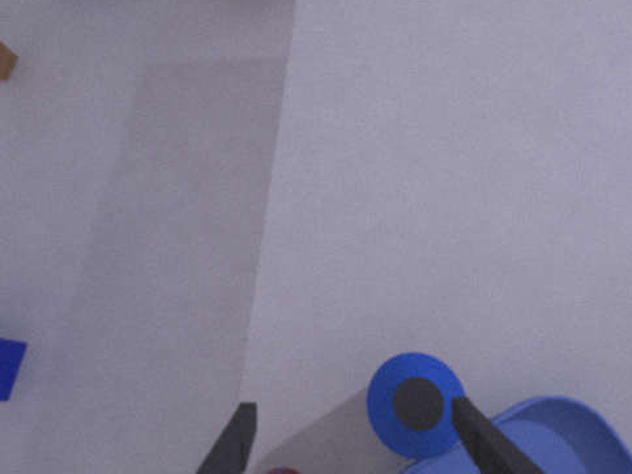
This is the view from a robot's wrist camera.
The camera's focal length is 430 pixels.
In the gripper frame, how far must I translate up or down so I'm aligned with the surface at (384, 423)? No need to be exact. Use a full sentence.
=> Looking through the wrist camera, the vertical separation between the gripper's forward line and the surface at (384, 423) is 0.07 m down.
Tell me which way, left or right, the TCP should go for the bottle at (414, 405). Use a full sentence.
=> Relative to the end effector, the bottle at (414, 405) falls on the right.
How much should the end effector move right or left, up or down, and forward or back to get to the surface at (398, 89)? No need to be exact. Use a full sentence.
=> From the current fingertip position, the surface at (398, 89) is reached by moving 0.08 m to the right, 0.21 m up and 0.38 m forward.
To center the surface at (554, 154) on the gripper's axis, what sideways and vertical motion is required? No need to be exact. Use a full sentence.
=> The alignment correction needed for the surface at (554, 154) in the end effector's frame is 0.24 m to the right and 0.12 m up.
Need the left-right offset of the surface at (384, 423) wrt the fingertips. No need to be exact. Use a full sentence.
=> Relative to the jaws, the side-to-side position of the surface at (384, 423) is 0.03 m to the right.
